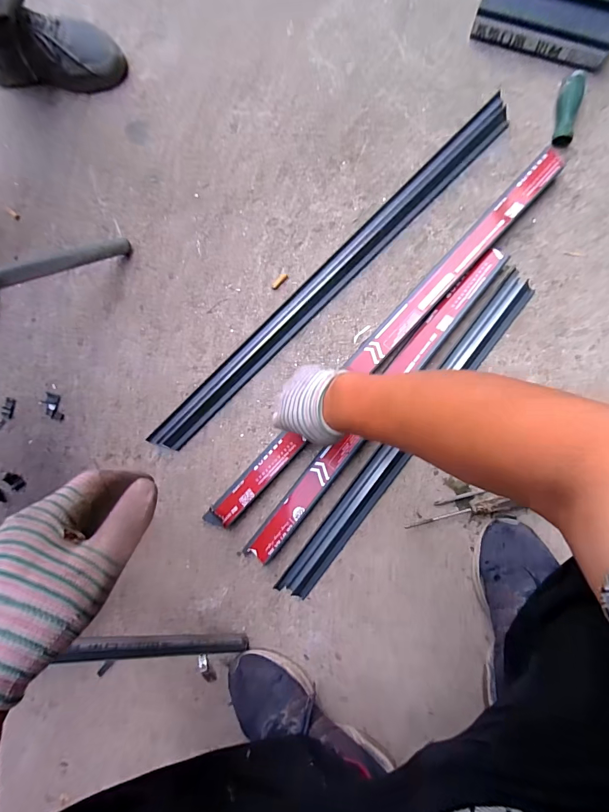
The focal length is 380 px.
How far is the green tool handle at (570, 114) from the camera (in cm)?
57.0
